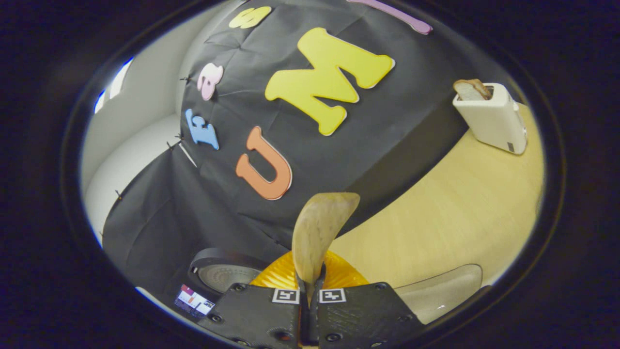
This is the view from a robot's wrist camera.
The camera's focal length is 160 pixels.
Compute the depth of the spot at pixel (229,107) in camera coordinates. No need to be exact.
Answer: 0.55 m
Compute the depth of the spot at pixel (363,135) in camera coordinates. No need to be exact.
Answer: 0.46 m
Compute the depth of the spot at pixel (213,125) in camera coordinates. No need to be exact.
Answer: 0.64 m
